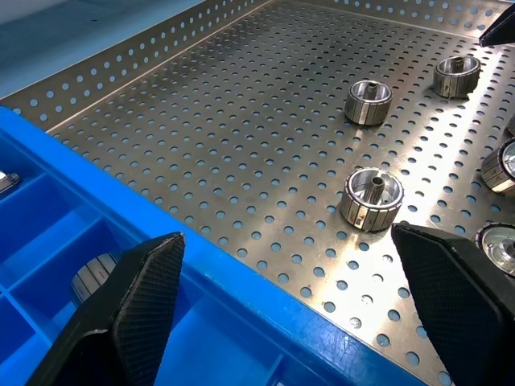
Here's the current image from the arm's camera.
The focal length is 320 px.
### Is it true that the blue tray at [43, 228] is anywhere but the right half of the image?
Yes.

### If each half of the frame held a separate inventory, which half's inventory, right or left, would contain the blue tray at [43, 228]?
Left.

